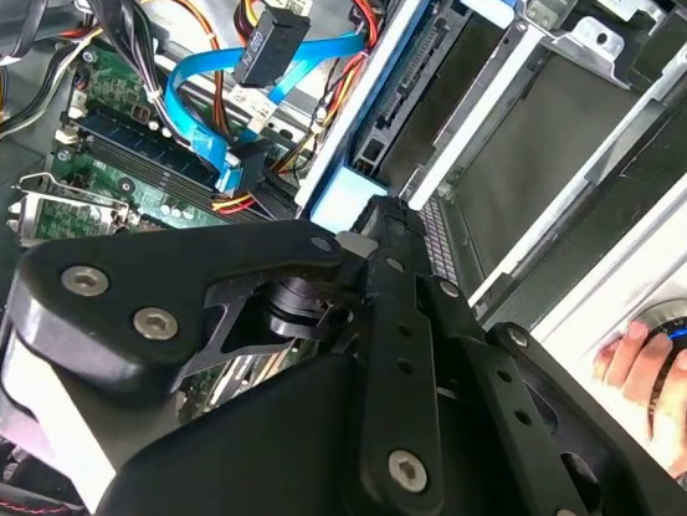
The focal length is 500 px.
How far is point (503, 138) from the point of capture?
0.297 m

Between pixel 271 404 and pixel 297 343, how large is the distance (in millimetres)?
42

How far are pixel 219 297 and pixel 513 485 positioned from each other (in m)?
0.057

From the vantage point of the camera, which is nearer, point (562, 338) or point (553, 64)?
point (553, 64)

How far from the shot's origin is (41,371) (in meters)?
0.067

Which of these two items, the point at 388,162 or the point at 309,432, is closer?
the point at 309,432

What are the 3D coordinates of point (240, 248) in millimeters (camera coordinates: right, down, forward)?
(-20, -2, 98)

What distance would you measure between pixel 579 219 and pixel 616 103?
5.9cm

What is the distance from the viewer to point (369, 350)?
82 millimetres

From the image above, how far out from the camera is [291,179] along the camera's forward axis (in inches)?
10.81

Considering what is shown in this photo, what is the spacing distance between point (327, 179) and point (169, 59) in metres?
0.181

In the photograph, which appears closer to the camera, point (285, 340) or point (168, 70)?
point (285, 340)

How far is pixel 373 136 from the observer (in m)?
0.177

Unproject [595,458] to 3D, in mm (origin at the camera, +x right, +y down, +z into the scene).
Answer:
(49, 39, 94)

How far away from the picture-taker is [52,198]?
0.324 meters

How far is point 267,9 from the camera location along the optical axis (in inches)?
5.18

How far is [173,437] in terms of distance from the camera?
0.203 feet
